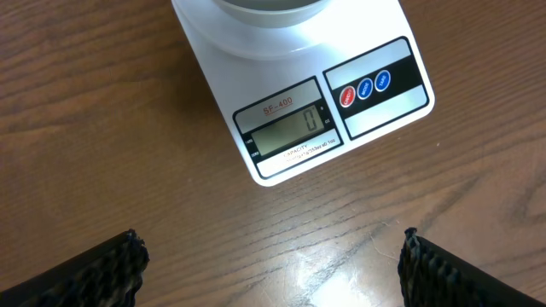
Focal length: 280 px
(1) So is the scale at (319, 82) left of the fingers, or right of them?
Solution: Right for the scale at (319, 82).
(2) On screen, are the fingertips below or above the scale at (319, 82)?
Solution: The fingertips appear below the scale at (319, 82) in the photo.
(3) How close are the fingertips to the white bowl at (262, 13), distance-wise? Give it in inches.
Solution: 4.4 in.
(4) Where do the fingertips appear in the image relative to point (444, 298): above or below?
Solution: In the image, the fingertips are above point (444, 298).
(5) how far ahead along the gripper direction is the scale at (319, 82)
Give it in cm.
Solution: About 13.5 cm.
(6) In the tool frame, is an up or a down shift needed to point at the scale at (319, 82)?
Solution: You'd move up.
